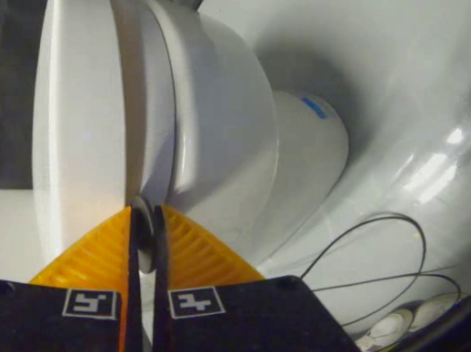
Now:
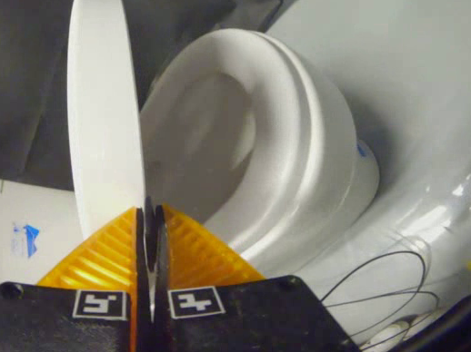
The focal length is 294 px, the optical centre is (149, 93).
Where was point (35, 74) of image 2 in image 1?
out of view
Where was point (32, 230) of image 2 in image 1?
out of view
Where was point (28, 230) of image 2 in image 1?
out of view
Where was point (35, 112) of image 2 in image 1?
out of view
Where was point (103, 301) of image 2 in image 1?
on the gripper
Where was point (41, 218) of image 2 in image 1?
out of view
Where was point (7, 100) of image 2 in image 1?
out of view
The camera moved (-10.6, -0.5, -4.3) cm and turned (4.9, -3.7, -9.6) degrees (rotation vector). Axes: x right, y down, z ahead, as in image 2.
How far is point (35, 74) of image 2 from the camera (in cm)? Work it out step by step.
Match in image 1: out of view, so can't triangulate
Depth ≈ 89.7 cm
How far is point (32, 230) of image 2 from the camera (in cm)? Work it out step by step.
Match in image 1: out of view, so can't triangulate
Depth ≈ 44.7 cm
